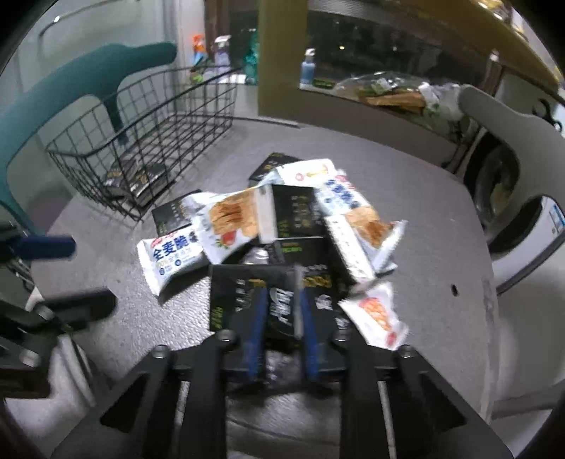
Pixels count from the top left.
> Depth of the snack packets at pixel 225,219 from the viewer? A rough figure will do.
around 16 centimeters
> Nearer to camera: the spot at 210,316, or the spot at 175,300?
the spot at 210,316
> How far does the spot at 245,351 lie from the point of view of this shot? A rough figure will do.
around 7 centimeters
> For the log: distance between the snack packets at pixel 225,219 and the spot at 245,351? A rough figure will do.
around 11 centimeters
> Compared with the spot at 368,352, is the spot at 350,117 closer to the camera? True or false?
false
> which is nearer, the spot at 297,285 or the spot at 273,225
the spot at 297,285
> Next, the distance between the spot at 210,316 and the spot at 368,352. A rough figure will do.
around 10 centimeters
